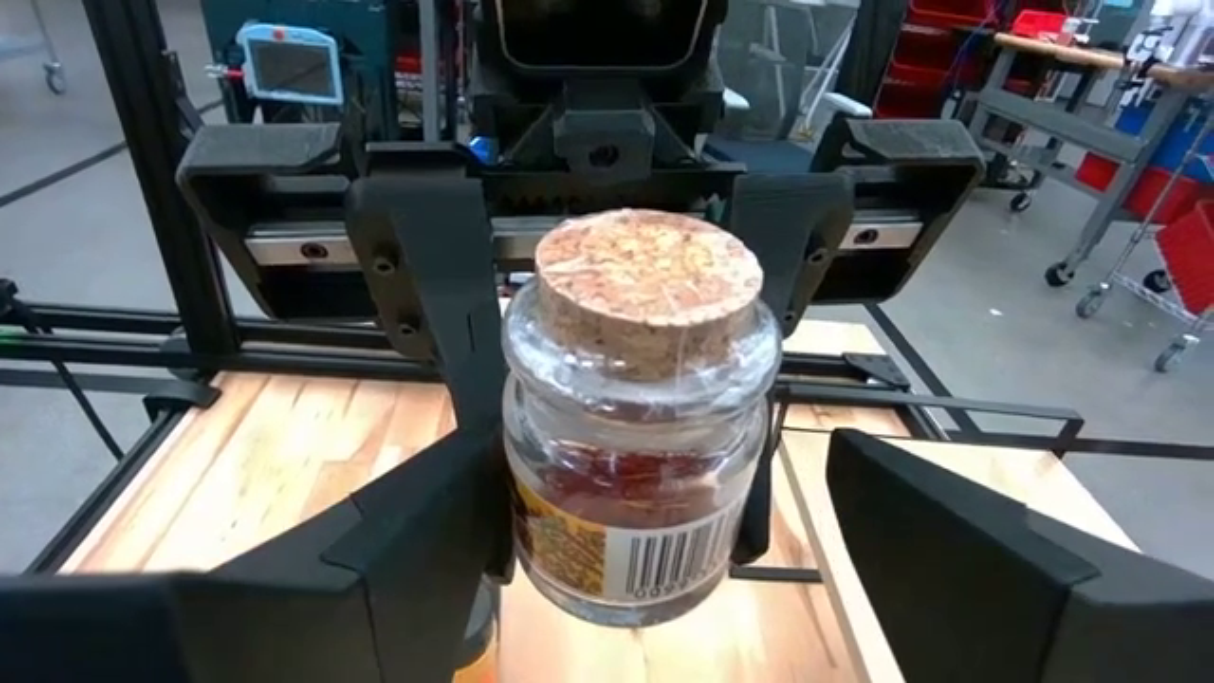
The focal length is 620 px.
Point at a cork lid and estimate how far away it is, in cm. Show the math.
Position in the image: (651, 277)
Edge pixels: (539, 294), (757, 294)
Span in pixels = 757 - 539 = 218 px
Real span ≈ 2.8 cm
Depth = focal length · real span / span in pixels = 620 · 2.8 / 218 = 8.0 cm
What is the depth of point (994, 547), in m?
0.067
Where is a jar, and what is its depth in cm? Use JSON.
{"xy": [638, 325], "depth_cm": 7.3}
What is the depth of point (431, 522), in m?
0.074
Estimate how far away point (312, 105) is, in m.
2.237
